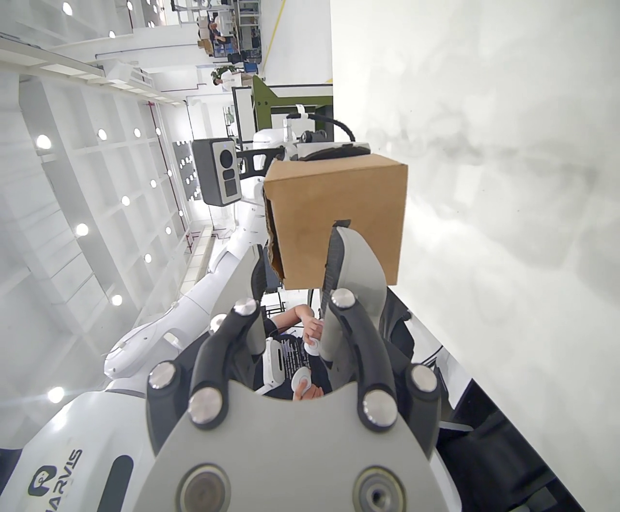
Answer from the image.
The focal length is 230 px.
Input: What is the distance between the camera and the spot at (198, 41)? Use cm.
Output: 413 cm
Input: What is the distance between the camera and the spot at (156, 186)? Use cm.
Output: 614 cm
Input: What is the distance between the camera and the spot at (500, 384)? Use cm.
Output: 24 cm
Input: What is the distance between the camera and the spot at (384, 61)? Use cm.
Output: 33 cm
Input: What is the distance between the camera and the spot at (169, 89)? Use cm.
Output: 570 cm
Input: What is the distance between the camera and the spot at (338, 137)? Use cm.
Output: 55 cm
